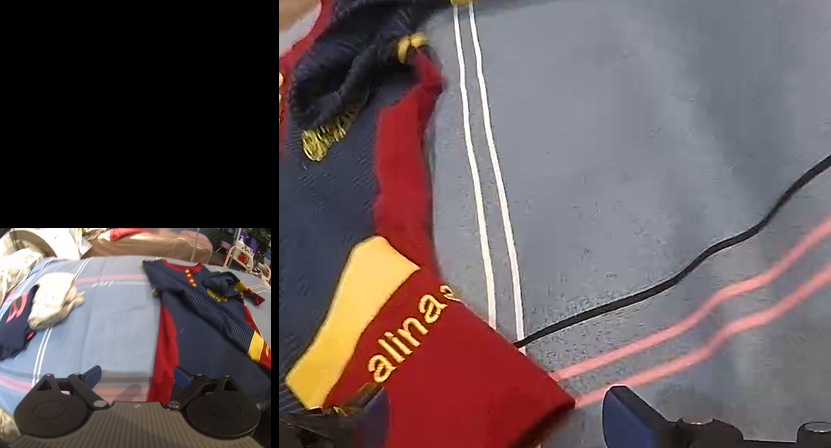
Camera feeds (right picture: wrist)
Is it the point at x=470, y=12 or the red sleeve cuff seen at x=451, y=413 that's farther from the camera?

The point at x=470, y=12.

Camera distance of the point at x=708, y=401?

18.7 centimeters.

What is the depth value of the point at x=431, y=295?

25.4 centimeters.

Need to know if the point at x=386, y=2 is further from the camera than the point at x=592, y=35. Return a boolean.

True

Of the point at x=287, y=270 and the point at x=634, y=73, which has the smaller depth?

The point at x=634, y=73.

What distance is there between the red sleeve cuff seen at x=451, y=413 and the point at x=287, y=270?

16.2 centimeters.

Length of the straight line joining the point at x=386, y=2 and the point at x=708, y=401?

35.9 centimeters.

